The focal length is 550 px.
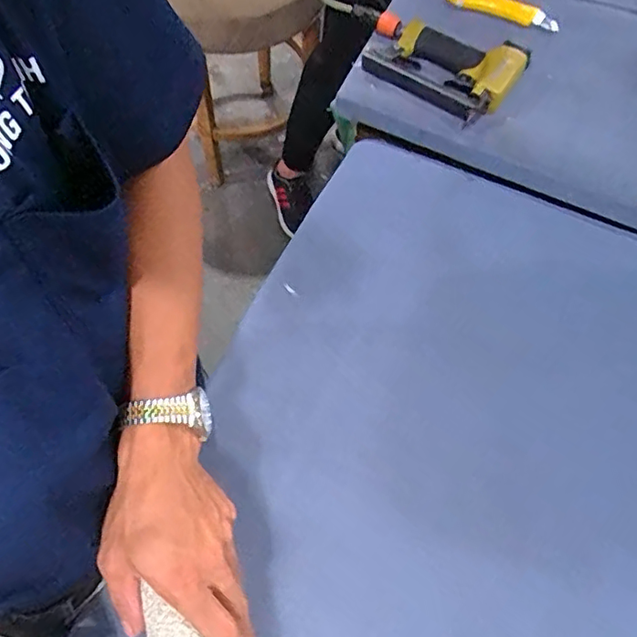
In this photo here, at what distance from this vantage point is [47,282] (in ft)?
0.87

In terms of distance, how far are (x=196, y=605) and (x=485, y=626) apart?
31.1 cm

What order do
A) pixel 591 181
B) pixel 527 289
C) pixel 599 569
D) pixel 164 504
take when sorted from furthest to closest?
1. pixel 591 181
2. pixel 527 289
3. pixel 599 569
4. pixel 164 504

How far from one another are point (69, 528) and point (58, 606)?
0.20m

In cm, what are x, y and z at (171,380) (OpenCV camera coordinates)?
(-10.3, 4.3, 38.0)

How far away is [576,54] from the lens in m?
0.79

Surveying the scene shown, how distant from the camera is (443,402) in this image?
2.011 feet

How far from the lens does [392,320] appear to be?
657 millimetres

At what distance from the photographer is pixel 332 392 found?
620mm

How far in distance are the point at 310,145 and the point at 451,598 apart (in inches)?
46.73

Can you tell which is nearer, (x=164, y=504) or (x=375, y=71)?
(x=164, y=504)

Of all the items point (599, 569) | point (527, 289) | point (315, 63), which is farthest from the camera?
point (315, 63)

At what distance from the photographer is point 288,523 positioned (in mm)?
573

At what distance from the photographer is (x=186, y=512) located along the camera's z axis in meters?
0.37

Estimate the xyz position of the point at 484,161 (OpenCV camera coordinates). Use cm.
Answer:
(23.1, -21.8, 75.7)

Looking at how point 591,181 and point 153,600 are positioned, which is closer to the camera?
point 153,600

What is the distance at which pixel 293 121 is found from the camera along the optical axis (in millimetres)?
1447

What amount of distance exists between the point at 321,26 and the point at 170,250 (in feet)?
3.36

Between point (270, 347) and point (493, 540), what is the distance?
1.043 feet

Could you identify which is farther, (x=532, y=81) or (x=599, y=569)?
(x=532, y=81)

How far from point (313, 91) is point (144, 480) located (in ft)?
3.87

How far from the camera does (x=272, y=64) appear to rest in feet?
6.23

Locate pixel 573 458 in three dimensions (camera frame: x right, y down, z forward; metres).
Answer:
(0.269, 0.148, 0.573)
